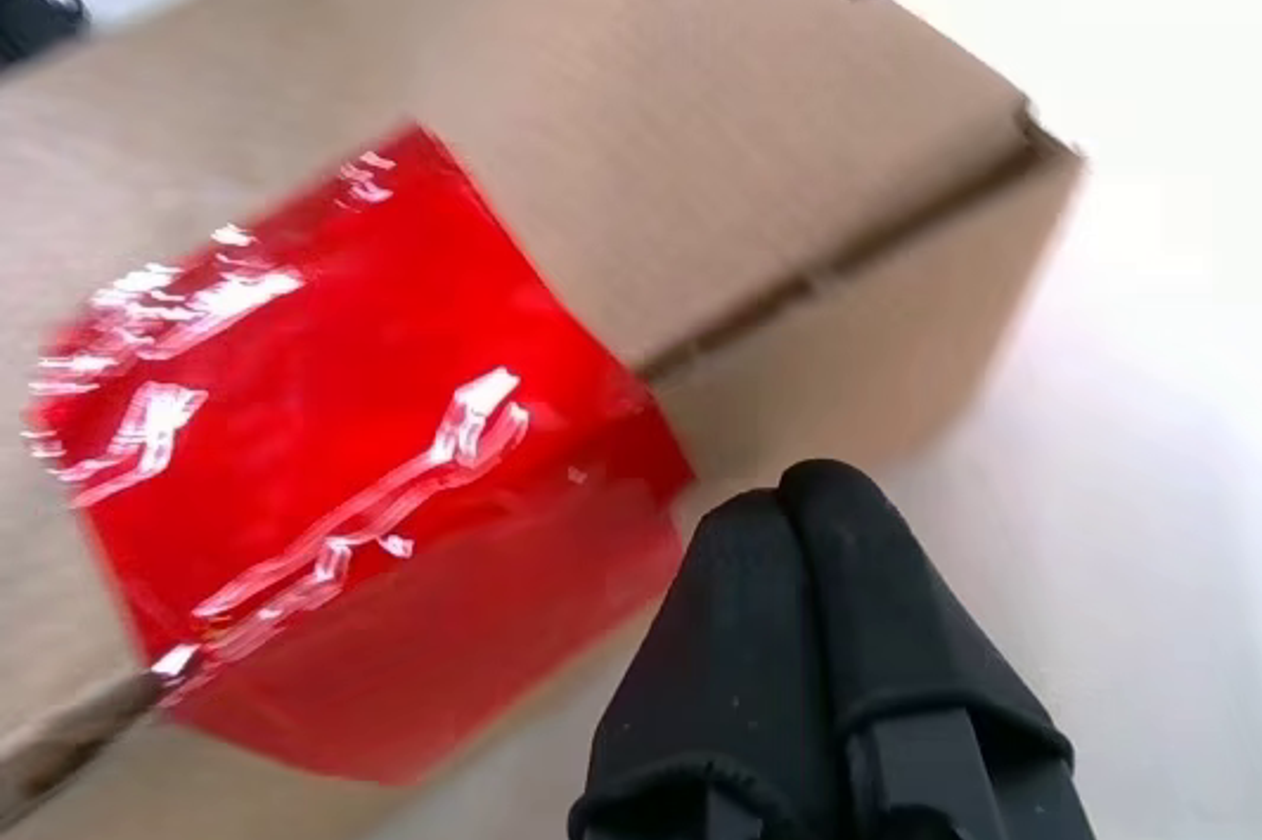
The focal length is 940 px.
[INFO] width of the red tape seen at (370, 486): 4.3 cm
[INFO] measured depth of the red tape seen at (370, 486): 7.8 cm
